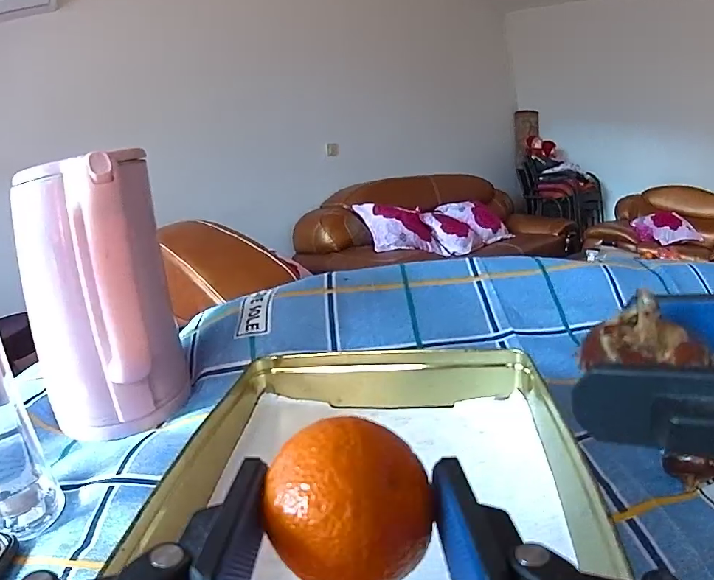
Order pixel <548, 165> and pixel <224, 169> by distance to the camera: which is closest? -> pixel <224, 169>
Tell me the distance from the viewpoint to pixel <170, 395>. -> roughly 35cm
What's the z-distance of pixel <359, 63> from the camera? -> roughly 300cm
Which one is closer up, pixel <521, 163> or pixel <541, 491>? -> pixel <541, 491>
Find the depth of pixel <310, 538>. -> roughly 9cm
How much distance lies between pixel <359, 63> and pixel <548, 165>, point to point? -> roughly 196cm
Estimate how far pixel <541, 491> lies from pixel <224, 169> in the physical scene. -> roughly 257cm
